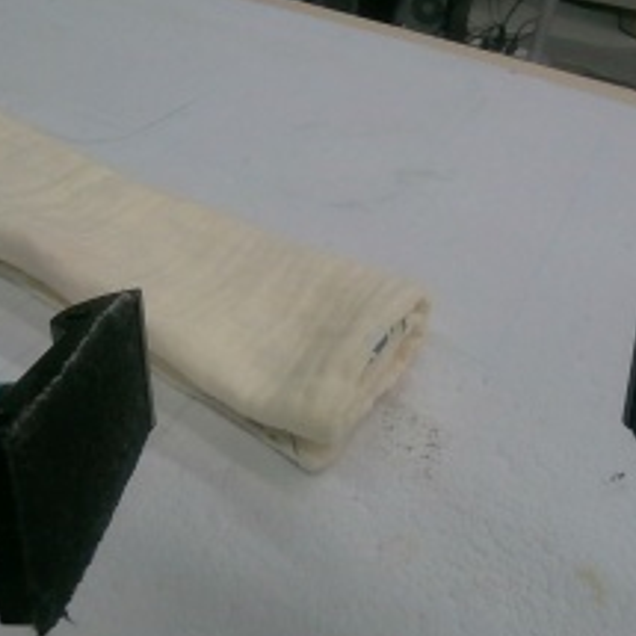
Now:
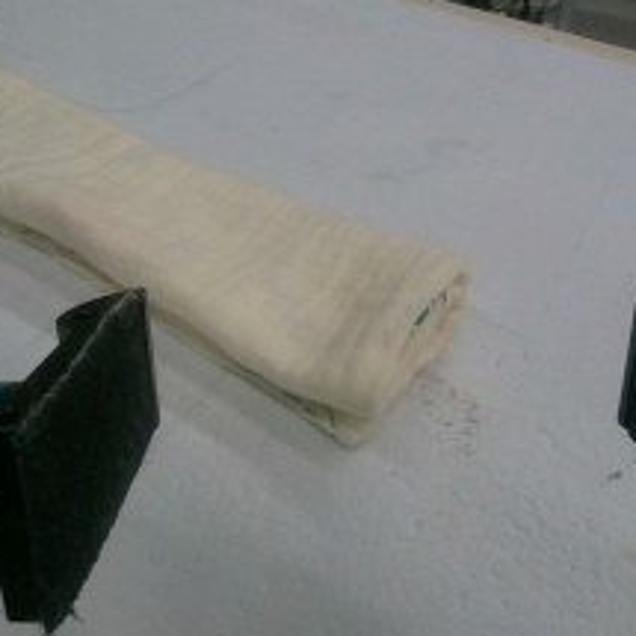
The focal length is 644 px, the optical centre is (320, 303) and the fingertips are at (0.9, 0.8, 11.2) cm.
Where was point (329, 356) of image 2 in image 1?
[291, 384]
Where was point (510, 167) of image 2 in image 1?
[474, 195]
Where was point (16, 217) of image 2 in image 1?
out of view
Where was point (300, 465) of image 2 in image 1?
[263, 492]
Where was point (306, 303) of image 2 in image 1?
[270, 331]
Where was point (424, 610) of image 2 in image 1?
[383, 633]
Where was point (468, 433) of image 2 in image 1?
[429, 457]
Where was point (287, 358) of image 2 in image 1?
[250, 386]
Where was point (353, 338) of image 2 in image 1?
[314, 366]
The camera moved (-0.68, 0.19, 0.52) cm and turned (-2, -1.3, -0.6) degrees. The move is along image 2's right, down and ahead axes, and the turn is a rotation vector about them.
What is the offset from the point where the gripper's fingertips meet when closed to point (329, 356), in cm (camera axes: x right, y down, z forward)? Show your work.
Same point in image 1: (291, 384)
Lens distortion: small
With the camera's turn undone = (291, 384) rotated by (2, 1.3, 0.6) degrees = (305, 361)
Shift in x = 305 - 329 = -24 px
Pixels from centre = 305 - 320 = -15 px
Depth = (focal length * move right - pixels from centre * move ahead) / shift = (644 * (-0.68) - (-15) * 0.52) / (-24) = (-437.92 - (-7.8)) / (-24) = -430.12 / (-24) = 17.9 cm
Right of the camera = (x - centre x) * depth / focal length = (329 - 320) * 17.9 / 644 = 0.3 cm
Down from the camera = (y - centre y) * depth / focal length = (356 - 303) * 17.9 / 644 = 1.5 cm
Offset = (right, down, depth) - fingertips = (0.3, 1.5, 17.9) - (0.9, 0.8, 11.2) = (-0.6, 0.7, 6.7) cm
Would the fingertips close on that exact spot? no
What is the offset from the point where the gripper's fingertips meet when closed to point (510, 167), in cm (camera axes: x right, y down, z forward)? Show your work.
Same point in image 1: (474, 195)
Lens distortion: small
With the camera's turn undone = (474, 195) rotated by (2, 1.3, 0.6) degrees = (492, 173)
Shift in x = 492 - 510 = -18 px
Pixels from centre = 492 - 320 = 172 px
Depth = (focal length * move right - pixels from centre * move ahead) / shift = (644 * (-0.68) - 172 * 0.52) / (-18) = (-437.92 - 89.44) / (-18) = -527.36 / (-18) = 29.3 cm
Right of the camera = (x - centre x) * depth / focal length = (510 - 320) * 29.3 / 644 = 8.6 cm
Down from the camera = (y - centre y) * depth / focal length = (167 - 303) * 29.3 / 644 = -6.2 cm
Offset = (right, down, depth) - fingertips = (8.6, -6.2, 29.3) - (0.9, 0.8, 11.2) = (7.7, -7.0, 18.1) cm
Would the fingertips close on that exact spot? no
